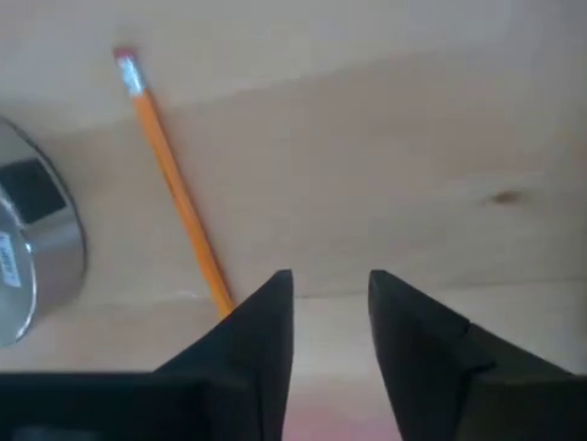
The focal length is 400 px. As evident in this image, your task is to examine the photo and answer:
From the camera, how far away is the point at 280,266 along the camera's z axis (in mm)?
187

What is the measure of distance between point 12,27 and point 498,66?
0.205 metres

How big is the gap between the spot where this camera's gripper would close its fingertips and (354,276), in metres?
0.072

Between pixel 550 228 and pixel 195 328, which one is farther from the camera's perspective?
pixel 195 328

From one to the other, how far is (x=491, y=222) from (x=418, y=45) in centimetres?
7.2

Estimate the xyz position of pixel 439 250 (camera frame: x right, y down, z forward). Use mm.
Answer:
(60, 12, 164)

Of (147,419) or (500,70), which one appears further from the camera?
(500,70)

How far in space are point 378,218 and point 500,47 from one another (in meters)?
0.074

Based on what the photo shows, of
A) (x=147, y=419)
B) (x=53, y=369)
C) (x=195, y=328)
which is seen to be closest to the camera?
(x=147, y=419)

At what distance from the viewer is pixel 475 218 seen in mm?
156

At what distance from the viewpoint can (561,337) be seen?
16.5 cm

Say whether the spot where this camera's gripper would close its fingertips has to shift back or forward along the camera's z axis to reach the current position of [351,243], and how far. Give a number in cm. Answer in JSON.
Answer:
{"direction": "forward", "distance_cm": 6.4}

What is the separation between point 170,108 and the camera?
0.562 feet

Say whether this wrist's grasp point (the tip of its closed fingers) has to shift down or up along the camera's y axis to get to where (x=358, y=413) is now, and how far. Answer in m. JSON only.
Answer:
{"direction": "down", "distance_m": 0.082}

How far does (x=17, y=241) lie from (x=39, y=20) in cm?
10.0

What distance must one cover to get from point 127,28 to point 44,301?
0.138m

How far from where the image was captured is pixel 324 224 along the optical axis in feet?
0.568

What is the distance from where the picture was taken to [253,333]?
0.067 m

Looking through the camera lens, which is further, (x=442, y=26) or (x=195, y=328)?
(x=195, y=328)

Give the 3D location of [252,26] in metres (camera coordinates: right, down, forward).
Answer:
(-0.015, -0.073, 0.149)

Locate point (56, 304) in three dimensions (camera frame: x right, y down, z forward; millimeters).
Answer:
(-128, 45, 211)

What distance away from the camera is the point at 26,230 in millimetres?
178

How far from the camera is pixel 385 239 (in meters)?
0.169

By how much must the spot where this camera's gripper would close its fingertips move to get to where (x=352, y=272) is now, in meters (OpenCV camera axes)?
(0.017, 0.005, 0.069)

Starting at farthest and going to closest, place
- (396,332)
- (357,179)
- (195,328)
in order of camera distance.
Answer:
(195,328)
(357,179)
(396,332)

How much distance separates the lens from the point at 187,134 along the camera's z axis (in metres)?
0.174
